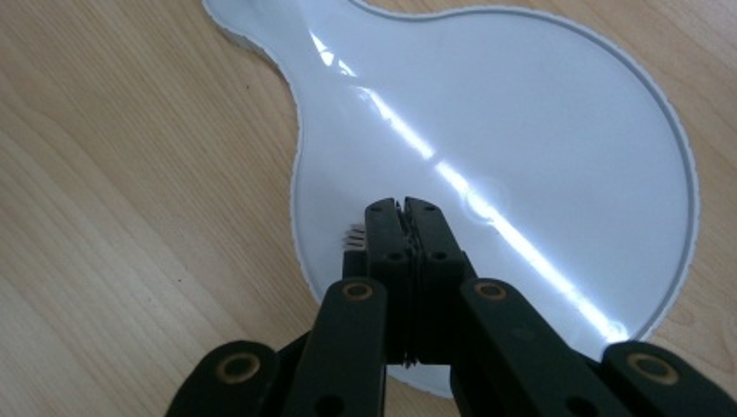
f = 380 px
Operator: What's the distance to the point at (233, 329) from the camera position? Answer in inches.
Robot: around 7.1 in
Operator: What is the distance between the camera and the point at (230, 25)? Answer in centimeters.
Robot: around 17.5 cm
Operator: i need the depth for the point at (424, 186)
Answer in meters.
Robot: around 0.167 m
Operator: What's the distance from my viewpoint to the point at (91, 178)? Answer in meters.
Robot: around 0.191 m
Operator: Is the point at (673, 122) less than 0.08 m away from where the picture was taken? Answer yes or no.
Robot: no
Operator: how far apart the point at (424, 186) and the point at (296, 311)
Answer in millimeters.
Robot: around 84 mm
